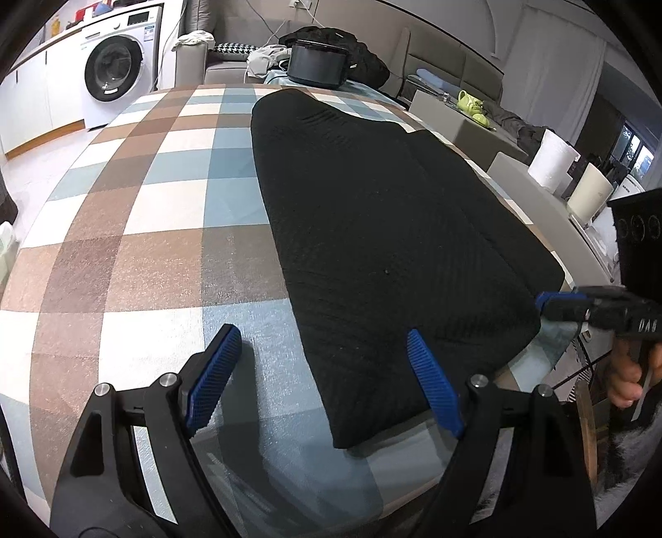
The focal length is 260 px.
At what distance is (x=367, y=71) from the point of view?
1.54 metres

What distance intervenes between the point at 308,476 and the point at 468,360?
124 millimetres

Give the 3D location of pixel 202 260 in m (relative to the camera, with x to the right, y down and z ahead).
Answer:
(-0.086, -0.001, 0.171)

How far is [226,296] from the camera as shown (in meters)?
0.16

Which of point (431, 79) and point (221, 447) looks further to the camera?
point (431, 79)

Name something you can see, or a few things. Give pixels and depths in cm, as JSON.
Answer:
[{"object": "black garment", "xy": [372, 231], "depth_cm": 19.7}, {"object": "checked tabletop", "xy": [137, 215], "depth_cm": 18.1}, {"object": "dark pot", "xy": [316, 62], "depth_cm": 97.2}]

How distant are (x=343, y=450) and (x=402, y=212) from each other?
193 millimetres

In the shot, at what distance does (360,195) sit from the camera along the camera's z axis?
22.5 cm

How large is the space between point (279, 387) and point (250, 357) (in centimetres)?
2.5

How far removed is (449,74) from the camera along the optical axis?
2.57m

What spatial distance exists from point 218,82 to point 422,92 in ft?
4.29

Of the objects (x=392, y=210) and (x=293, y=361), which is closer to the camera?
(x=293, y=361)

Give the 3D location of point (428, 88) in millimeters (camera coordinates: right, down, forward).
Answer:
(1243, -2038, 2301)

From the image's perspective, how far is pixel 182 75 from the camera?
1.16 meters

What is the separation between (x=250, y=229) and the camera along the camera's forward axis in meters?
0.20

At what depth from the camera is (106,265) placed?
143 mm

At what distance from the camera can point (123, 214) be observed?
177 mm

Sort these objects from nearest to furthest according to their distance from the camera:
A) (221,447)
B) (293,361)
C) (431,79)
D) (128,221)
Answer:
(221,447)
(293,361)
(128,221)
(431,79)
